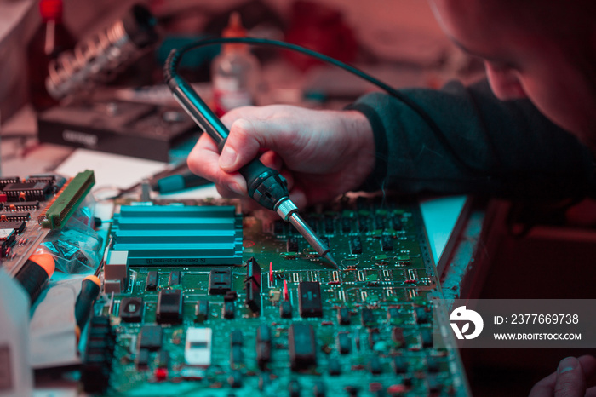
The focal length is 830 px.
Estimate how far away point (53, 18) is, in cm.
77.8
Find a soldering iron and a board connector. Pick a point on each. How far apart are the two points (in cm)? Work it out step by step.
Soldering iron: pixel (253, 170), depth ≈ 58.3 cm
Board connector: pixel (67, 200), depth ≈ 57.2 cm
Offset across the image ≈ 13.0 cm
Depth offset = 58.3 - 57.2 = 1.1 cm
Straight-line distance = sqrt(offset across the image^2 + depth offset^2) = sqrt(13.0^2 + 1.1^2) = 13.0 cm
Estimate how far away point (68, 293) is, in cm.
50.9
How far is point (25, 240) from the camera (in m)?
0.540
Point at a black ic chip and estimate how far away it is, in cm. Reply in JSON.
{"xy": [301, 346], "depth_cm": 49.1}
